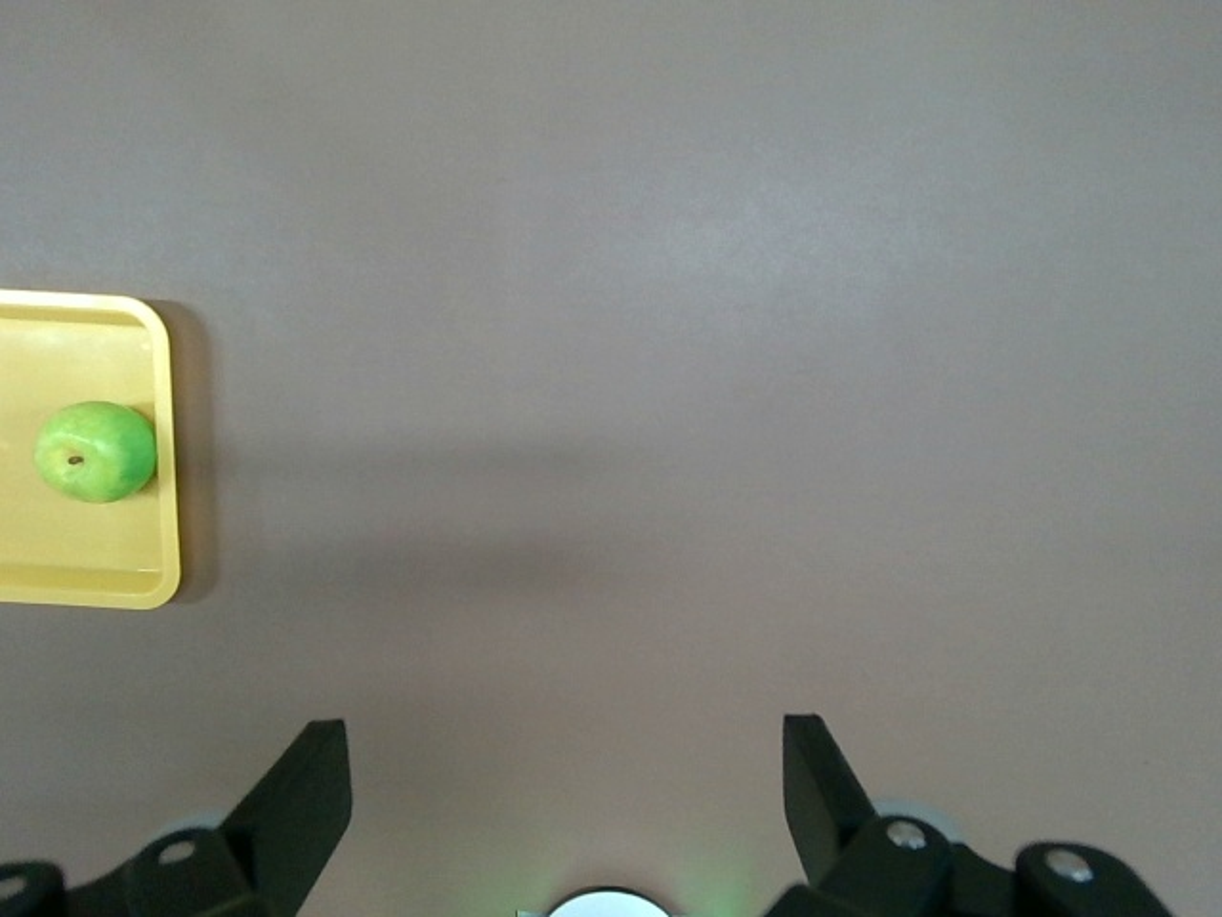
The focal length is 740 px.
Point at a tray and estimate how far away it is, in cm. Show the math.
Position in the image: (73, 348)
Edges: (90, 295), (90, 604)
Size in the image = 604 - 295 = 309 px
Physical size ≈ 26.3 cm
Distance from the camera = focal length * physical size / size in the image = 740 * 26.3 / 309 = 63.0 cm
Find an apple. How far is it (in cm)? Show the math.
Position in the image: (96, 449)
Edges: (95, 402), (95, 501)
Size in the image = 501 - 402 = 99 px
Physical size ≈ 7.8 cm
Distance from the camera = focal length * physical size / size in the image = 740 * 7.8 / 99 = 58.3 cm
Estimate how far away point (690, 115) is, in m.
0.57
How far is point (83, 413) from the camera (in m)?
0.57
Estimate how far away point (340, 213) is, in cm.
59.3
